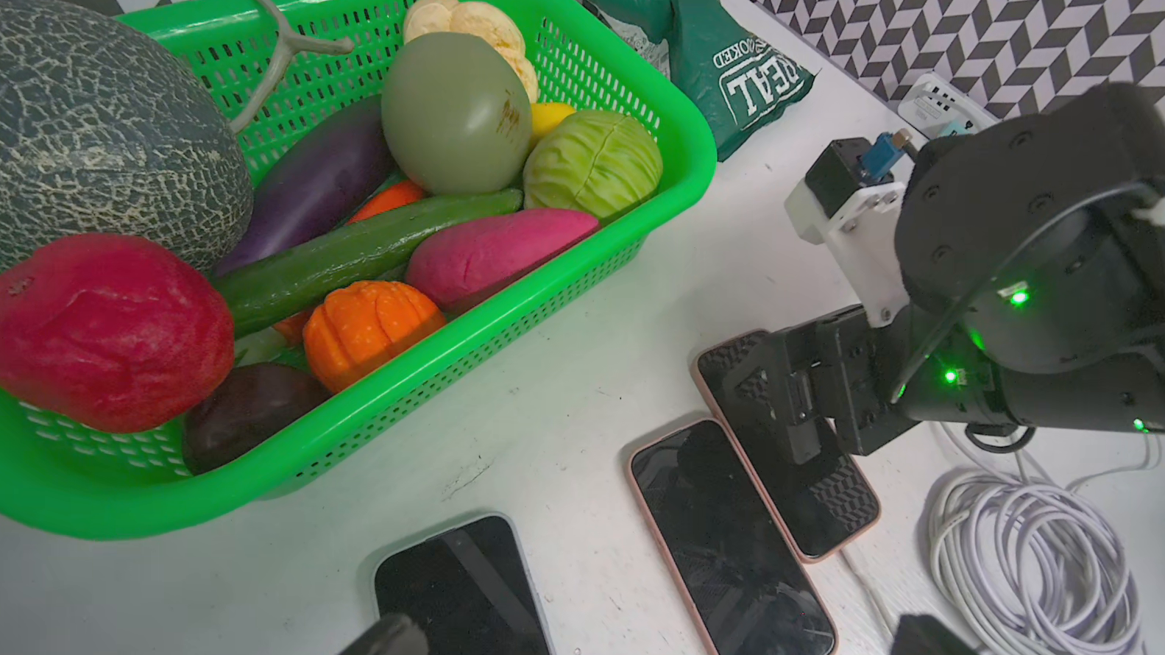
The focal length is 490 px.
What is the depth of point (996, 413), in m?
0.208
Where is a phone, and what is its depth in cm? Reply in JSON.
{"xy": [747, 589], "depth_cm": 28.2}
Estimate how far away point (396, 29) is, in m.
0.376
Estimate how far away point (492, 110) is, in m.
0.323
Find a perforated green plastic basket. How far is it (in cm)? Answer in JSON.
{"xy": [70, 479], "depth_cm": 17.0}
